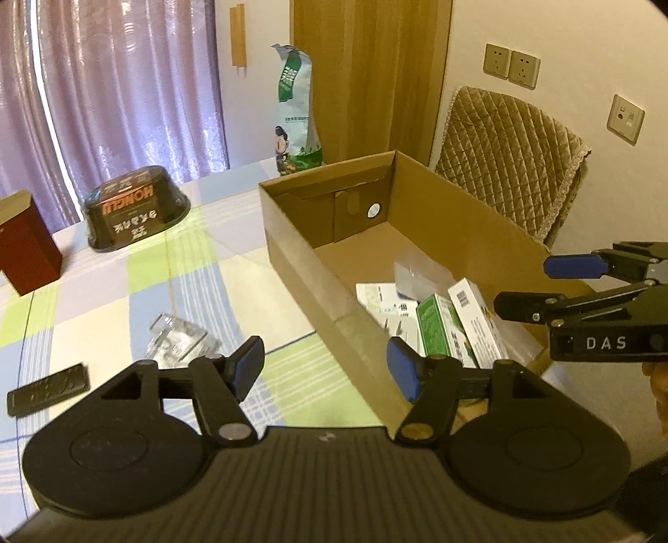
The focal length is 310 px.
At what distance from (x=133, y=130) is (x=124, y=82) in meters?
0.244

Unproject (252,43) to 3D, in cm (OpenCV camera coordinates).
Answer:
(-21.5, -64.2, 71.0)

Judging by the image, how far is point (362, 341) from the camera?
0.235 metres

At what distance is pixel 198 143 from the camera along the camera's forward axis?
1.316 metres

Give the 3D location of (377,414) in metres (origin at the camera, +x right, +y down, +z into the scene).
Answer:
(0.048, 0.143, 0.275)

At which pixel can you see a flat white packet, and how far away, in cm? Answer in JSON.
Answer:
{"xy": [382, 299], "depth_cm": 35.7}

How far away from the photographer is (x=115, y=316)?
35.2 cm

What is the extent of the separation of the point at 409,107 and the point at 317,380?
805 mm

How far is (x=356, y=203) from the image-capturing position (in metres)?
0.438

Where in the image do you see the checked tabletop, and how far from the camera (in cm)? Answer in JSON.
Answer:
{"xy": [105, 293], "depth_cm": 38.0}

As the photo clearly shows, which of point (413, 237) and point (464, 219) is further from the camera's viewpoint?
point (413, 237)

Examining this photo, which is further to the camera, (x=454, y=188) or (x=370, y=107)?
(x=370, y=107)

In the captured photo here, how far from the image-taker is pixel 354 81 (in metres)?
0.666

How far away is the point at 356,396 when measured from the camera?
296 millimetres

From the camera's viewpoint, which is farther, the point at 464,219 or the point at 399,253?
the point at 399,253

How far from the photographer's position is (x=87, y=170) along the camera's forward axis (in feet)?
3.532

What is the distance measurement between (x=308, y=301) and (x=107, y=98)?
135.9cm

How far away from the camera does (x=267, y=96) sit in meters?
0.762

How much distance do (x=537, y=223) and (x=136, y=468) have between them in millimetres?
805
